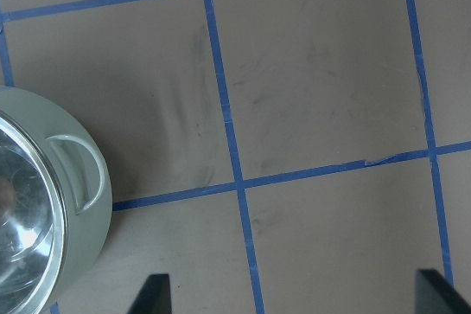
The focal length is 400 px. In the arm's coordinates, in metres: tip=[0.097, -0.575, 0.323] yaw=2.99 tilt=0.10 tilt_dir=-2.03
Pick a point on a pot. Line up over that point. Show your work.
Pot: pixel (103, 211)
Spot straight below the gripper: (263, 181)
Gap right in the picture ~ -0.170 m
Gap up in the picture ~ -0.022 m
Picture right, in the arm's axes = (cos(yaw), sin(yaw)) = (cos(2.99), sin(2.99)) = (-0.989, 0.151)
Picture up, in the arm's axes = (-sin(yaw), cos(yaw)) = (-0.151, -0.989)
Move = gap right * picture right + gap up * picture up = -0.170 * (-0.989, 0.151) + (-0.022) * (-0.151, -0.989) = (0.171, -0.004) m
Target = tip + move = (0.097, -0.575) + (0.171, -0.004) = (0.268, -0.579) m
Distance to move = sqrt(0.171**2 + (-0.004)**2) = 0.171 m
Lined up before the move (within 0.02 m)? 0.171 >= 0.02, so no
